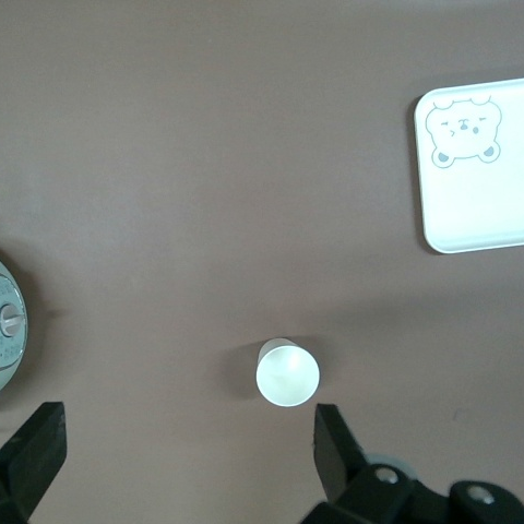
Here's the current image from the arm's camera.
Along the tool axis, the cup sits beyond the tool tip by 34.4 cm.
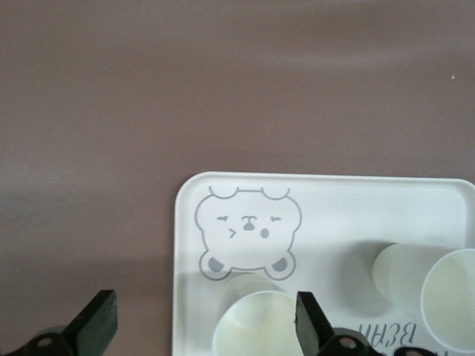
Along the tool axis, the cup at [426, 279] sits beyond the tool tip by 5.8 cm.
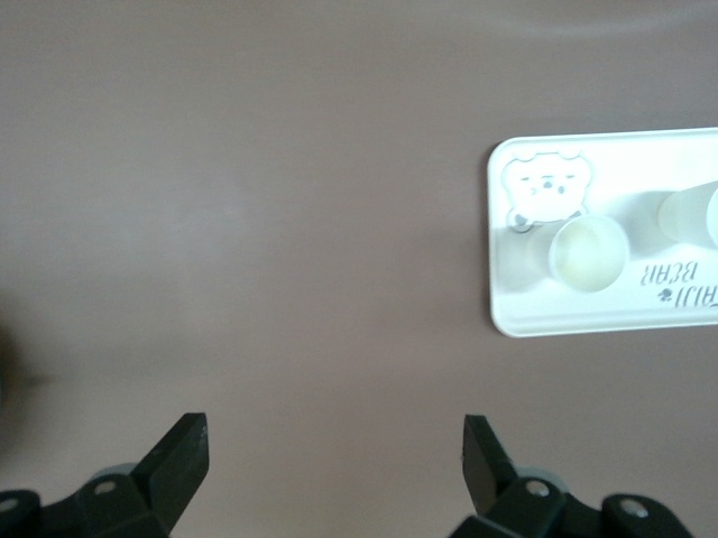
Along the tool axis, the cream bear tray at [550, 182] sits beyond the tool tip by 33.2 cm.
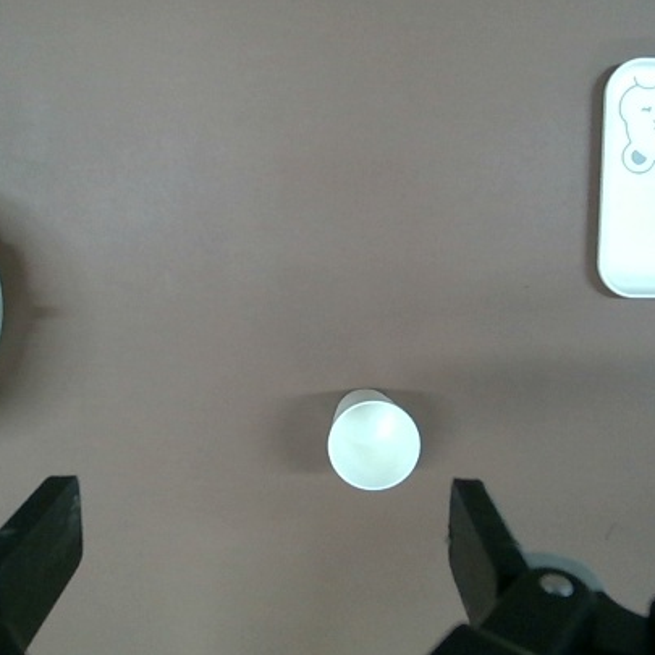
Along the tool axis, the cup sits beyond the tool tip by 34.8 cm.
